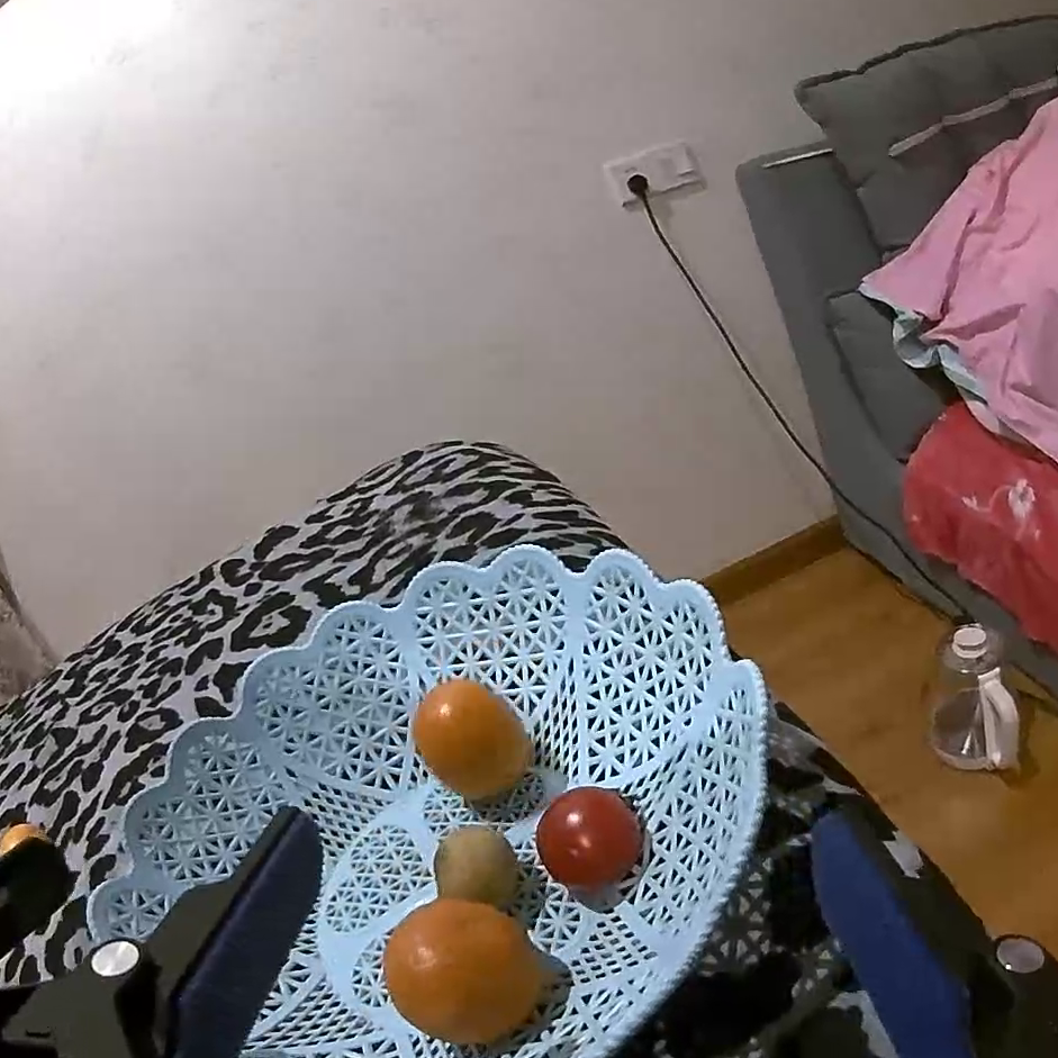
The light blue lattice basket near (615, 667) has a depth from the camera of 23.1 centimetres.
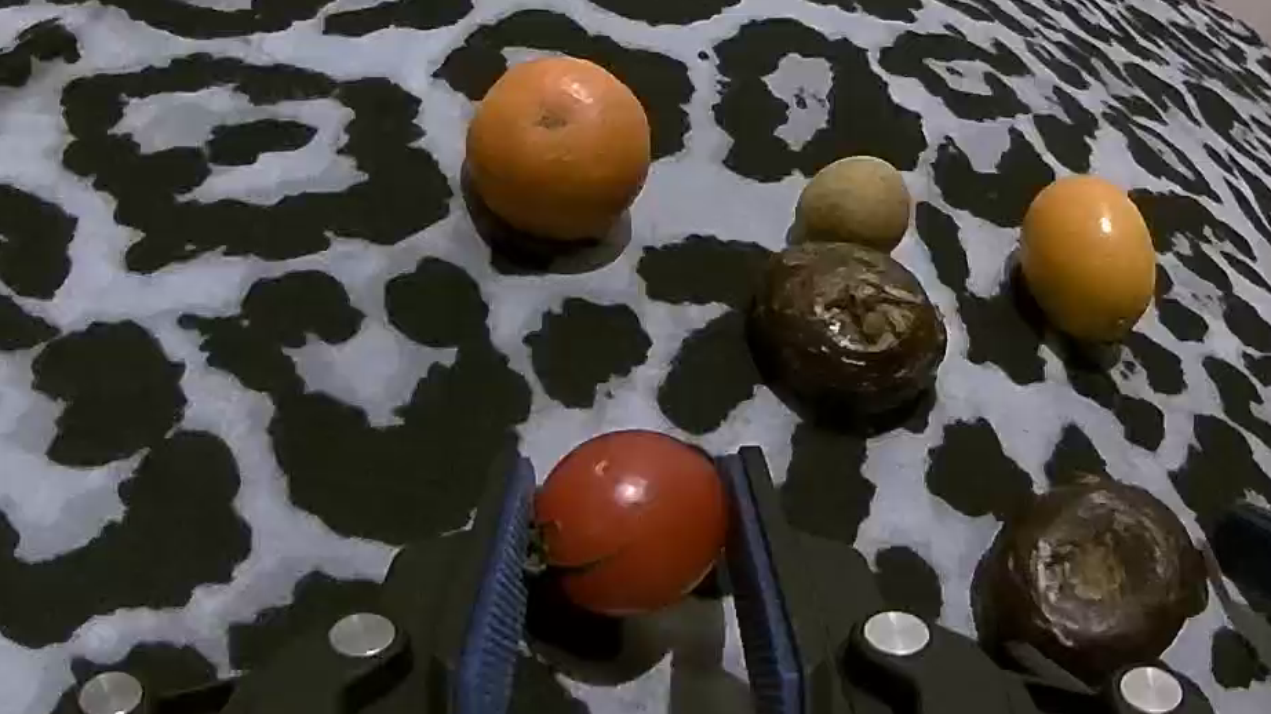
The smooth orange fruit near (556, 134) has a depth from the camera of 16.8 centimetres.
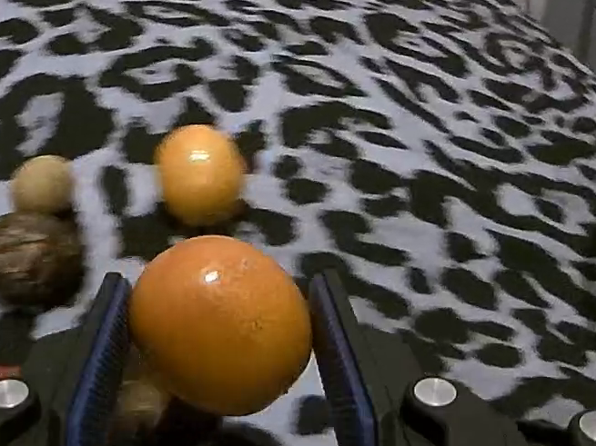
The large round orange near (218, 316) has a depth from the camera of 10.4 centimetres.
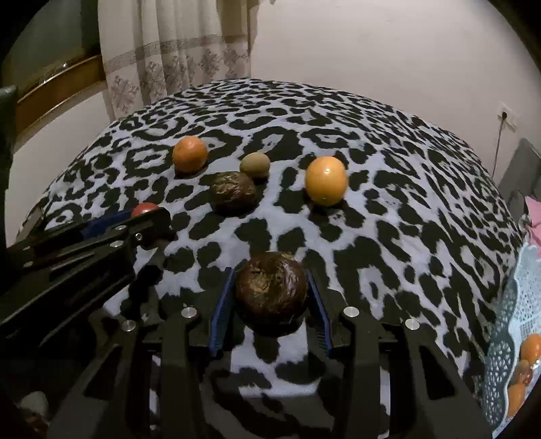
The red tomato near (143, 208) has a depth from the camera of 13.8 centimetres.
